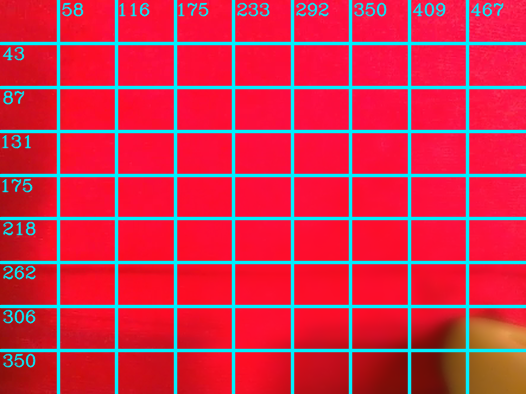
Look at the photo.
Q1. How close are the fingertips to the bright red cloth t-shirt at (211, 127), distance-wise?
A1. Roughly 4.5 centimetres

